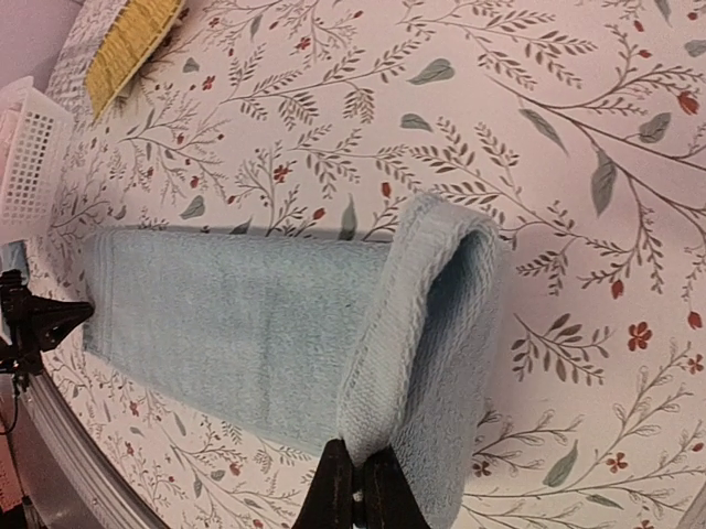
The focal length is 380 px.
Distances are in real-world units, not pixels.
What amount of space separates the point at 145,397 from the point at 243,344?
16.8cm

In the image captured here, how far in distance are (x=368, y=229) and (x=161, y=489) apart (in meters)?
0.36

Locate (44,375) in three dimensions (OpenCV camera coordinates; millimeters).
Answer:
(-530, 195, 470)

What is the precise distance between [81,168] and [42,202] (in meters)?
0.10

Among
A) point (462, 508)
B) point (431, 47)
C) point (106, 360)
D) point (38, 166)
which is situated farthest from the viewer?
point (38, 166)

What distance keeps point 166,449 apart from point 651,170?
46.8 cm

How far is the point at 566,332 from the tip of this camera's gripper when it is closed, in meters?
0.15

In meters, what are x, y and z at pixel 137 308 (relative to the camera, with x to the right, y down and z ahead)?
(-0.218, 0.047, 0.333)

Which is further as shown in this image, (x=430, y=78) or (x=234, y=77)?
(x=234, y=77)

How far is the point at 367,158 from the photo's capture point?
0.24 meters

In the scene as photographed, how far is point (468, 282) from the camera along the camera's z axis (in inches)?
4.66

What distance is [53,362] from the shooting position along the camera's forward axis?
1.469 feet

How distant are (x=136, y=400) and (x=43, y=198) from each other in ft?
1.15

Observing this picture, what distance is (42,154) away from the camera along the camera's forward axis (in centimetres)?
40.5

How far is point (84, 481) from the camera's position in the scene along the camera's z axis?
16.27 inches

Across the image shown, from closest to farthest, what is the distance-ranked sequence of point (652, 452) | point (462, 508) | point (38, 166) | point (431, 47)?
point (652, 452), point (462, 508), point (431, 47), point (38, 166)

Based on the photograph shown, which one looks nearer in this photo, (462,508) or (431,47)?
(462,508)

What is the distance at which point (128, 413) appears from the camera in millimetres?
348

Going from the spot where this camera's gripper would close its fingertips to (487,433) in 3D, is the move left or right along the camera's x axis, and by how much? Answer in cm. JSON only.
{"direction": "right", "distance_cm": 7.9}

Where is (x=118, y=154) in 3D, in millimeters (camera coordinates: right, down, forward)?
(-282, -127, 376)

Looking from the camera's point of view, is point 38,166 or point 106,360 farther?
point 38,166

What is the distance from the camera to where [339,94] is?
0.836 feet

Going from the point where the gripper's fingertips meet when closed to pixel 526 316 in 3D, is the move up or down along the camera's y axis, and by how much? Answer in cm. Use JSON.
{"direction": "up", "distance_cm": 2.1}

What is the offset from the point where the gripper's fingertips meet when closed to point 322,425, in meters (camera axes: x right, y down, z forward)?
(-0.023, 0.060, 0.147)

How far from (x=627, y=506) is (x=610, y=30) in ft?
1.01

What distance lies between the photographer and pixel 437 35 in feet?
0.74

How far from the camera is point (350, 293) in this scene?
0.23 m
